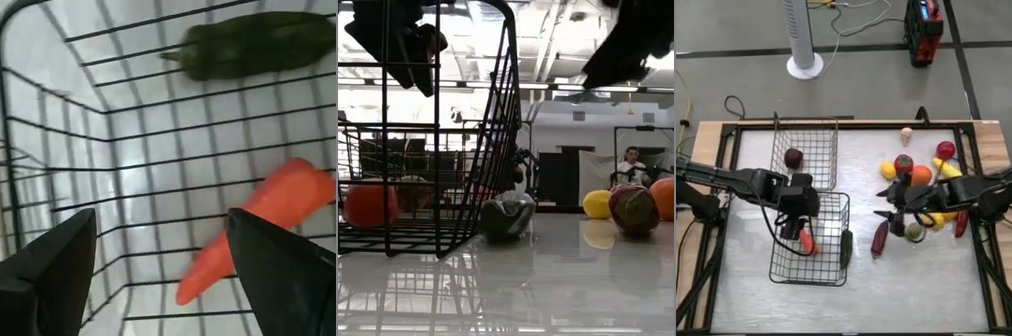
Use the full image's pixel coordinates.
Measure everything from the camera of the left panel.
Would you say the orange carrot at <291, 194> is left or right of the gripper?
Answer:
Right.
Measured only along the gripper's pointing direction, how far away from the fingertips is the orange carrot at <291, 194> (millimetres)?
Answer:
Roughly 89 mm.
